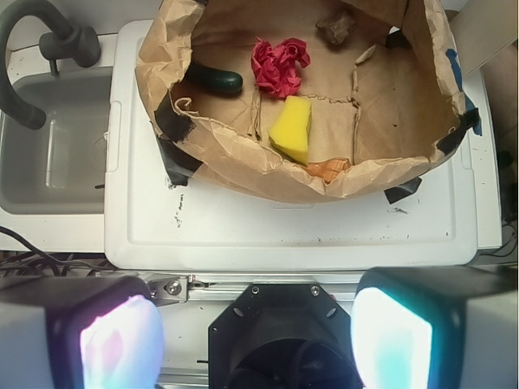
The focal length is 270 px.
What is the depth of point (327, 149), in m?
0.29
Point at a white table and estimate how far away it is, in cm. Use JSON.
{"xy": [283, 235], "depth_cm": 28.8}
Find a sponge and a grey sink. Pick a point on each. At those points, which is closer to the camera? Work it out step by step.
Sponge: at (293, 129), depth ≈ 26.1 cm
Grey sink: at (49, 155), depth ≈ 31.4 cm
Compare the depths: 26.1 < 31.4
Closer: sponge
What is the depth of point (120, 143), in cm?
30.3
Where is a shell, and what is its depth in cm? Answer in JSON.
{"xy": [328, 168], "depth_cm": 26.7}
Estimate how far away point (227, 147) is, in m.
0.17
